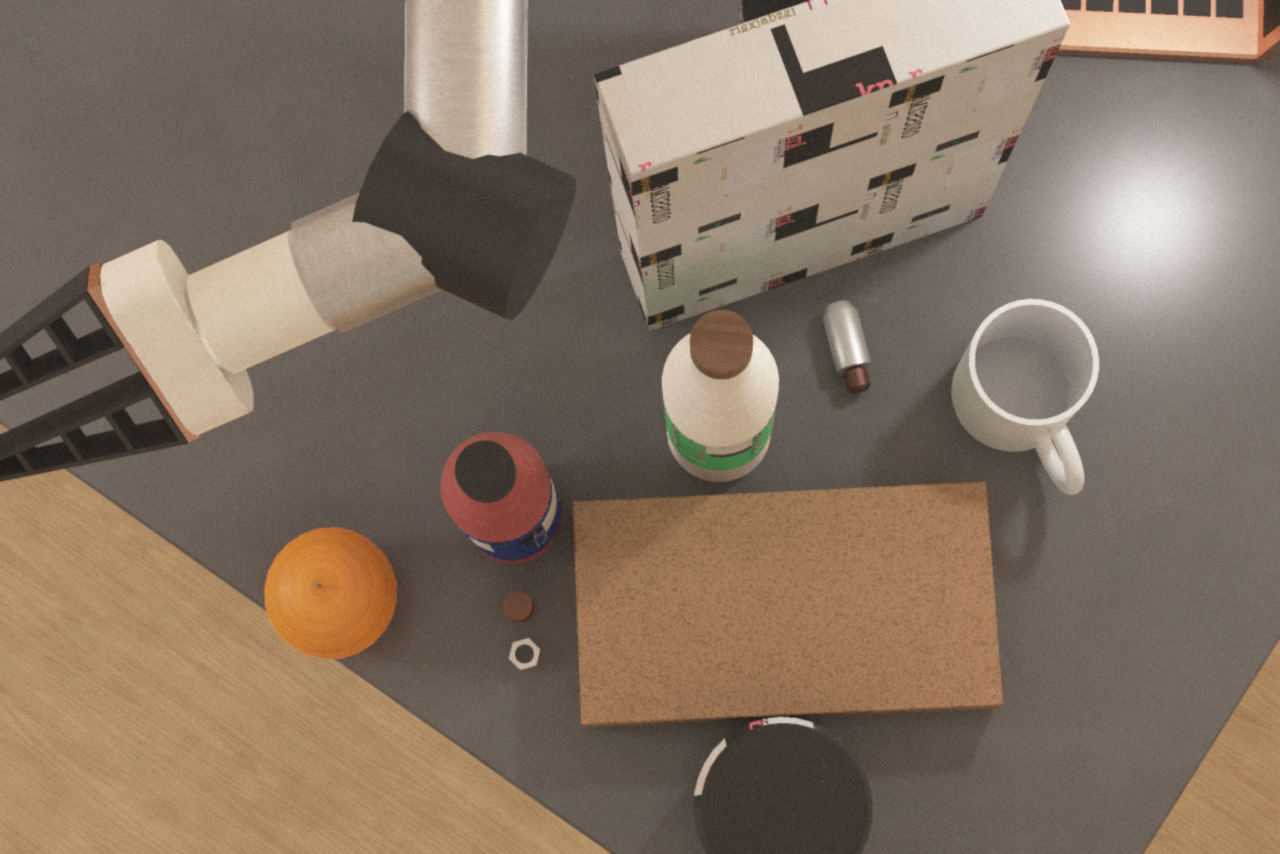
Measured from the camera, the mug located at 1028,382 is 118.8 cm away.
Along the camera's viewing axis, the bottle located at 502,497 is 103.9 cm out.
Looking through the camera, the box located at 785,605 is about 113.9 cm away.
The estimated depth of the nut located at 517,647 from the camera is 116.5 cm.
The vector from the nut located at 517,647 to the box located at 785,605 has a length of 15.4 cm.
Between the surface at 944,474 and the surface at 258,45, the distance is 48.5 cm.
